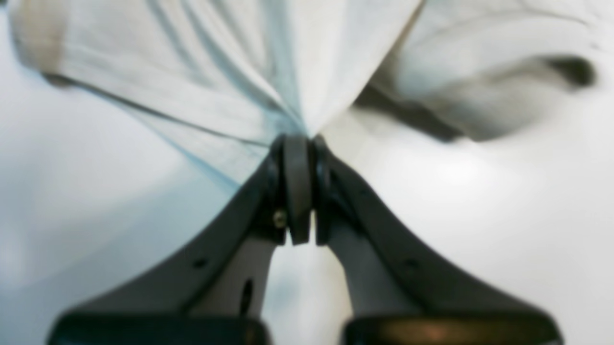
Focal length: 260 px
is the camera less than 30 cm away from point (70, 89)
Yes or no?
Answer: yes
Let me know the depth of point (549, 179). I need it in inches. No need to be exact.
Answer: It's about 5 in away.
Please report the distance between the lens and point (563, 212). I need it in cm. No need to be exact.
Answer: It's 14 cm away.
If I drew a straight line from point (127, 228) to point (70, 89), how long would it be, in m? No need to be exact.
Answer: Looks like 0.07 m.
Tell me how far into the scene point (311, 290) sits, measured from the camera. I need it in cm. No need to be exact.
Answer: I'd estimate 13 cm.
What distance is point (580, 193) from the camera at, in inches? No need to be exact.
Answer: Estimated at 5 in.
